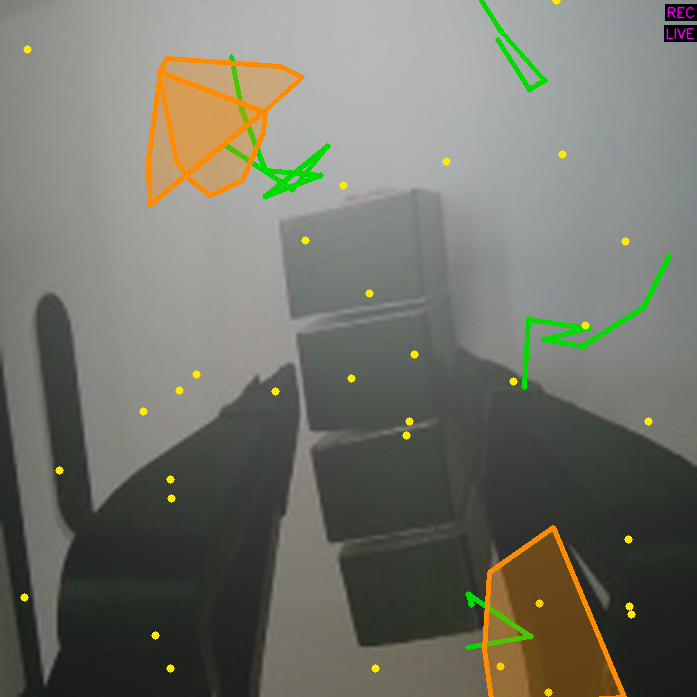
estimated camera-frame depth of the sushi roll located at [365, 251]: 12 centimetres
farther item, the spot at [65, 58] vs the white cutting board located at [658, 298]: The spot at [65, 58]
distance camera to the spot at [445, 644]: 16 centimetres
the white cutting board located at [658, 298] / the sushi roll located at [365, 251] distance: 8 centimetres
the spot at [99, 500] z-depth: 21 centimetres
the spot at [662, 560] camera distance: 7 centimetres
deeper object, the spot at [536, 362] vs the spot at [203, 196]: The spot at [203, 196]
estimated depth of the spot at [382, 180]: 15 centimetres
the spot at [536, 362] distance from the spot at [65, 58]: 18 centimetres
